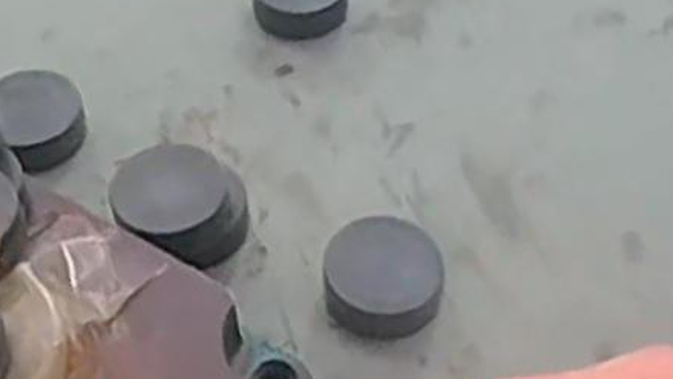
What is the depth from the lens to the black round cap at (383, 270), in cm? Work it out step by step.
Edges: (383, 215), (383, 340)
Actual size across the line of sight ≈ 3.5 cm
Apparent size = 340 - 215 = 125 px
Focal length ≈ 1170 px
Distance from the camera = focal length · actual size / apparent size = 1170 · 3.5 / 125 = 32.8 cm
